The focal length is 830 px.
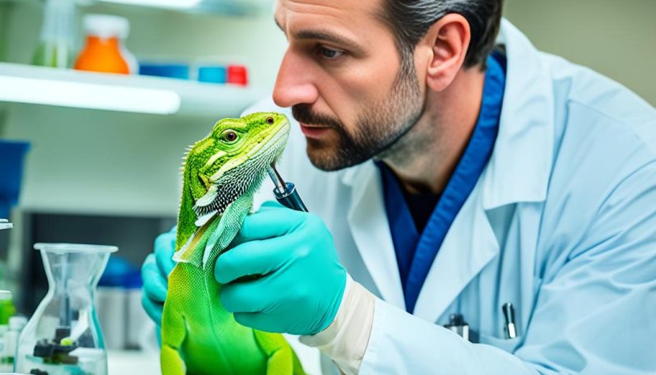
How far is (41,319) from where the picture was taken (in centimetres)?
124

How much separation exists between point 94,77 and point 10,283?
2.63ft

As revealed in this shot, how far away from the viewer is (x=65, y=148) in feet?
9.90

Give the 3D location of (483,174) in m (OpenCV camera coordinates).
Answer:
(0.32, -0.03, 1.72)

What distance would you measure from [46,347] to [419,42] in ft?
3.05

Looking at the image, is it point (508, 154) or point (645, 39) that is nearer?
point (508, 154)

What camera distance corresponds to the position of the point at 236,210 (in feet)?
3.72

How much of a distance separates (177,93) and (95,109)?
19.4 inches

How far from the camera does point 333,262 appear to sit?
1.20 meters

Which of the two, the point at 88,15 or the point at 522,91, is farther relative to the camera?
the point at 88,15

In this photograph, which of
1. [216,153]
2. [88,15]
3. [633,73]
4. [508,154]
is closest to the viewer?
[216,153]

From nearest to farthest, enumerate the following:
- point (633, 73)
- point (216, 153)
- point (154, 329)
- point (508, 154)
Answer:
1. point (216, 153)
2. point (508, 154)
3. point (154, 329)
4. point (633, 73)

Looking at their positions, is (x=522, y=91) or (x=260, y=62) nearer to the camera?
(x=522, y=91)

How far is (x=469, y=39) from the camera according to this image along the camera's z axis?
1.77 m

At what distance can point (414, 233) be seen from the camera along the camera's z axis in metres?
1.80

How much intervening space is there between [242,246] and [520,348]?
62 centimetres

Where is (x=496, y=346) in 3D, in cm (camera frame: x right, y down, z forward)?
(32, 30, 158)

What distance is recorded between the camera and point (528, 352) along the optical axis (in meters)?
1.43

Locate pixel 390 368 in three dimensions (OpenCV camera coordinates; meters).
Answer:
(0.09, 0.27, 1.22)

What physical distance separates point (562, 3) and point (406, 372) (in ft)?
8.94

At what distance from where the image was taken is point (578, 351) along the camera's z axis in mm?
1357

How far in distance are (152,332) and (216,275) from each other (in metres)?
1.00

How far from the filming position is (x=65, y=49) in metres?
2.62
